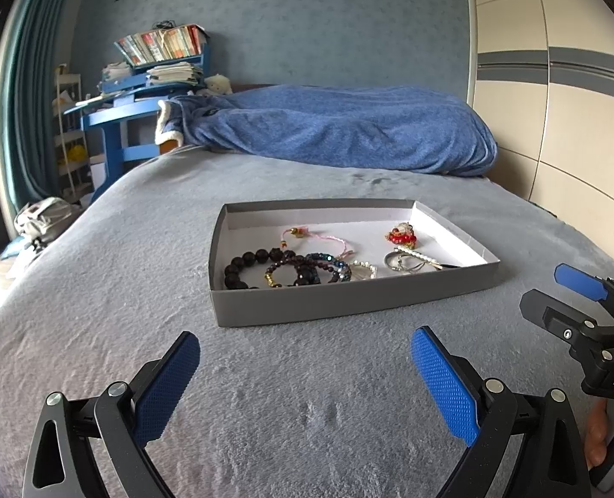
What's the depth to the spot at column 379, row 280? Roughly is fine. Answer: 19 centimetres
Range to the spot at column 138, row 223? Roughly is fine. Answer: 34 centimetres
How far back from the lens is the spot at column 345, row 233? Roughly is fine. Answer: 35 centimetres
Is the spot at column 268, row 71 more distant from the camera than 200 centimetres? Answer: no
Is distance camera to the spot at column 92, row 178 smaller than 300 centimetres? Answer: yes
